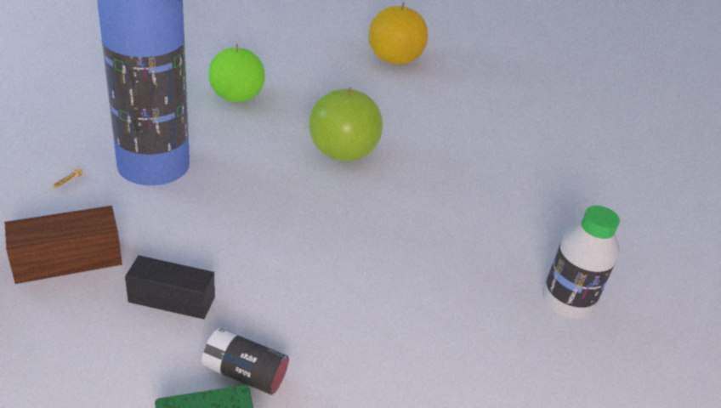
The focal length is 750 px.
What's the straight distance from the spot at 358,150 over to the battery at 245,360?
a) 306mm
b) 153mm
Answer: a) 306mm
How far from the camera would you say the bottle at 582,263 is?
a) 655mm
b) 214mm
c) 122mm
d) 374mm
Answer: a) 655mm
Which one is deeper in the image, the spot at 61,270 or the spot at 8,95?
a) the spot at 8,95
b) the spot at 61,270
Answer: a) the spot at 8,95
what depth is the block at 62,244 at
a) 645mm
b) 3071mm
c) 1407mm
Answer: a) 645mm
